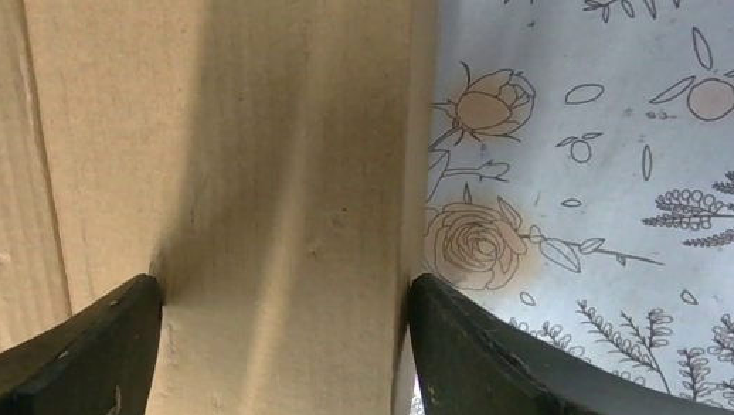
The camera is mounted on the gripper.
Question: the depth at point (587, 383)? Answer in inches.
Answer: roughly 3.3 in

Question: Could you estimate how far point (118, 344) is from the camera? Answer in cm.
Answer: roughly 10.8 cm

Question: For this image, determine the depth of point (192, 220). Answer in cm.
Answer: roughly 13.9 cm

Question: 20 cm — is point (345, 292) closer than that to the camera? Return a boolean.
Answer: true

